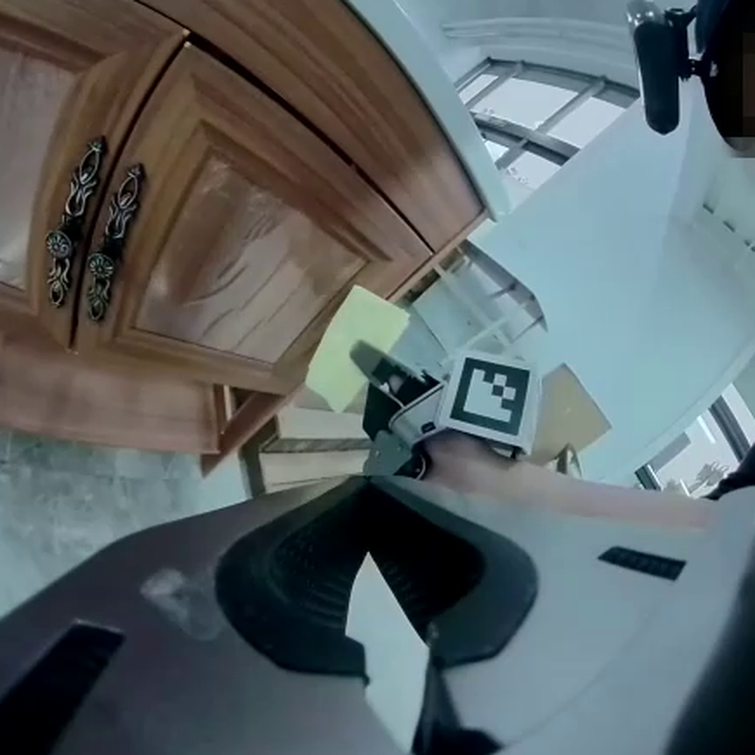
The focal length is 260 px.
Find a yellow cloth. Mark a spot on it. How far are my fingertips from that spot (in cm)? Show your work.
Where the fingertips would meet: at (378, 469), depth ~ 11.0 cm
Yellow cloth: at (365, 318), depth ~ 28.9 cm
Forward = object depth - fingertip depth = 28.9 - 11.0 = 17.9 cm
Right of the fingertips ~ -0.2 cm
Down from the fingertips ~ -8.7 cm
Straight-line distance = sqrt(forward**2 + right**2 + down**2) = sqrt(17.9**2 + (-0.2)**2 + (-8.7)**2) = 19.9 cm
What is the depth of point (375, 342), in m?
0.289
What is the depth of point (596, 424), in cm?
139.8
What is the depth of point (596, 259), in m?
1.667
